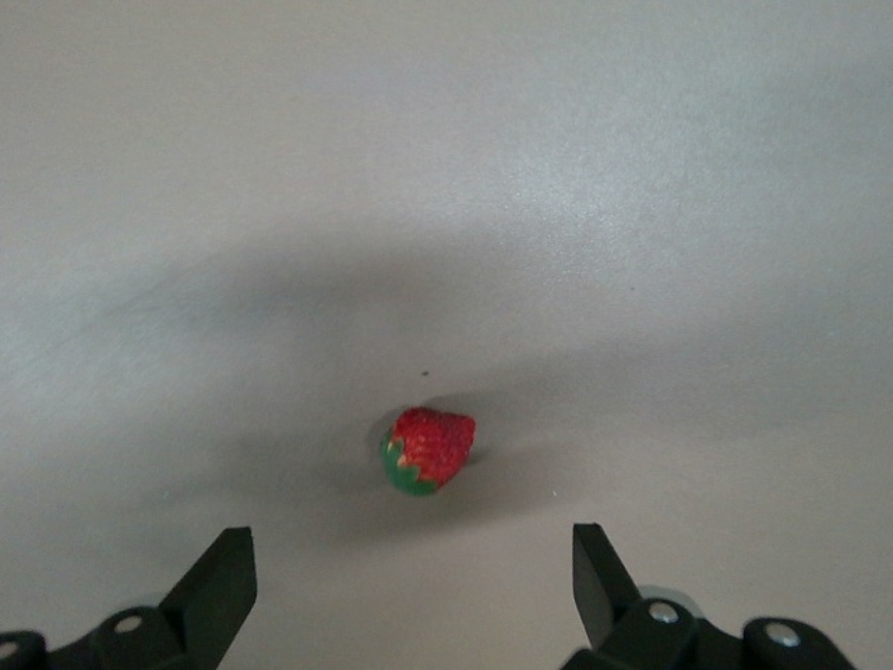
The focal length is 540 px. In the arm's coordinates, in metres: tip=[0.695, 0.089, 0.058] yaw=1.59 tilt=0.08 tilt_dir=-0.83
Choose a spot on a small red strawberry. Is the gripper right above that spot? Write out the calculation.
Small red strawberry: at (426, 445)
Spot straight below the gripper: (426, 479)
Offset right in the image: about -0.001 m
Offset up in the image: about 0.012 m
Image right, in the arm's axes = (cos(yaw), sin(yaw)) = (cos(1.59), sin(1.59)) = (-0.019, 1.000)
Image up, in the arm's axes = (-sin(yaw), cos(yaw)) = (-1.000, -0.019)
Move = offset right * image right + offset up * image up = -0.001 * (-0.019, 1.000) + 0.012 * (-1.000, -0.019) = (-0.012, -0.001) m
Goal = tip + move = (0.695, 0.089) + (-0.012, -0.001) = (0.683, 0.088) m
Distance to move = sqrt((-0.012)^2 + (-0.001)^2) = 0.012 m
Lined up (within 0.02 m)? 0.012 < 0.02, so yes
